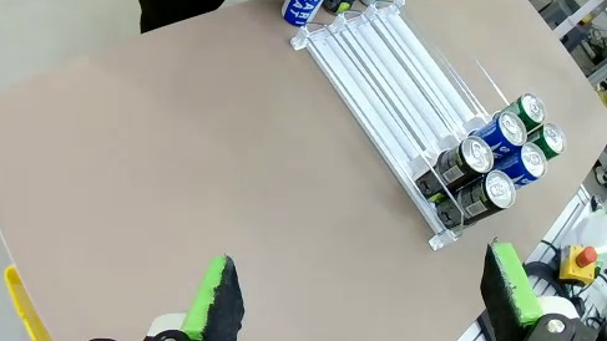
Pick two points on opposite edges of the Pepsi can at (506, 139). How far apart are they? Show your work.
Real span ≈ 5.4 cm
Edges: (491, 119), (515, 150)
Span in pixels = sqrt((515 - 491)^2 + (150 - 119)^2) = 39 px
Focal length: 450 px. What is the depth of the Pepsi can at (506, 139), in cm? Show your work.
Depth = focal length * real span / span in pixels = 450 * 5.4 / 39 = 62.3 cm
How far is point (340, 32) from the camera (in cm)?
72.4
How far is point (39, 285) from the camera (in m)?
0.41
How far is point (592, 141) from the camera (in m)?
0.92
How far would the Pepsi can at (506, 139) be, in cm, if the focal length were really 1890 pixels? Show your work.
Depth = focal length * real span / span in pixels = 1890 * 5.4 / 39 = 261.7 cm
